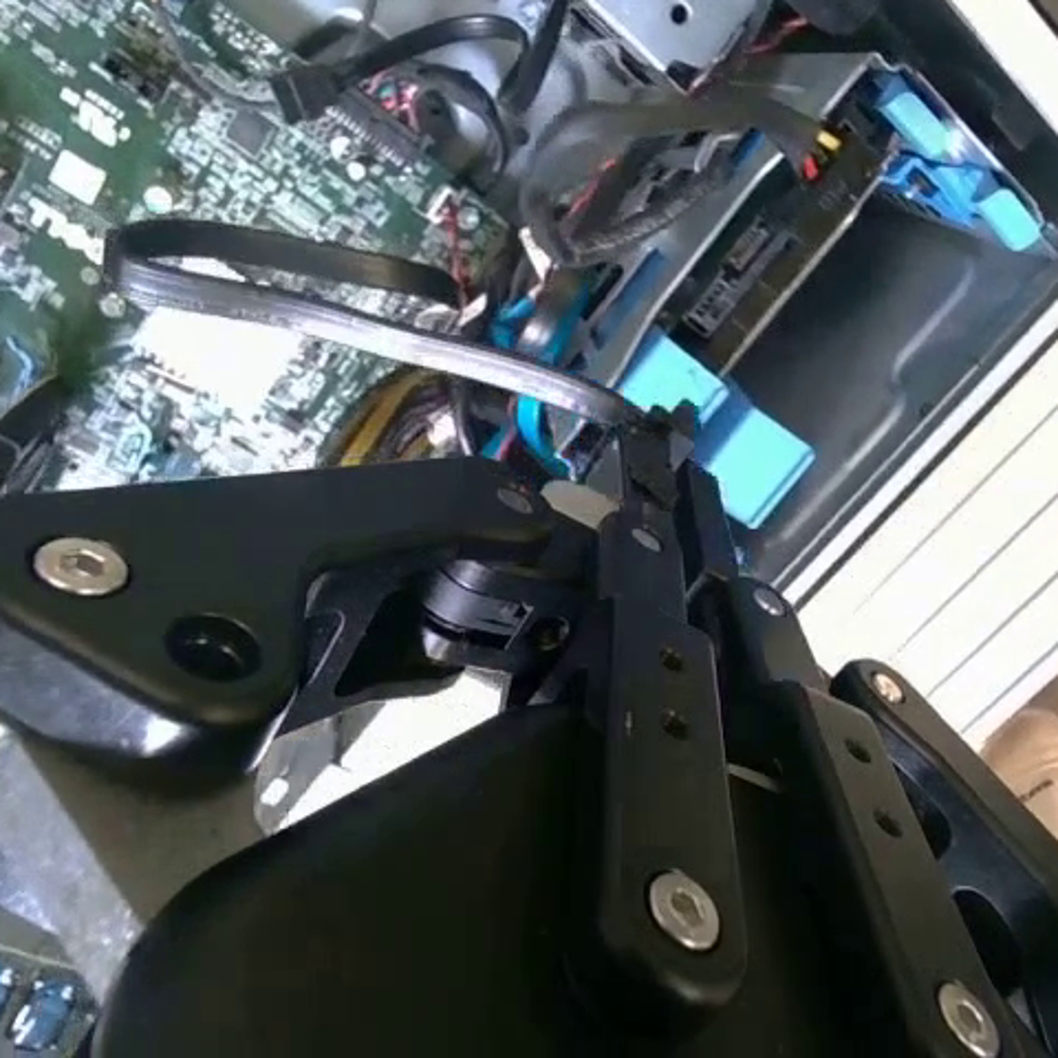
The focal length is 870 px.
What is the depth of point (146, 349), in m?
0.307
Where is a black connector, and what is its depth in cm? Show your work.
Position in the image: (307, 89)
Edges: (279, 103), (338, 79)
Apparent size = sqrt((338 - 279)^2 + (103 - 79)^2) = 64 px
Actual size: about 1.9 cm
Distance = focal length * actual size / apparent size = 870 * 1.9 / 64 = 25.8 cm
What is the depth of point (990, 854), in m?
0.096
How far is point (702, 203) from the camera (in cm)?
21.4
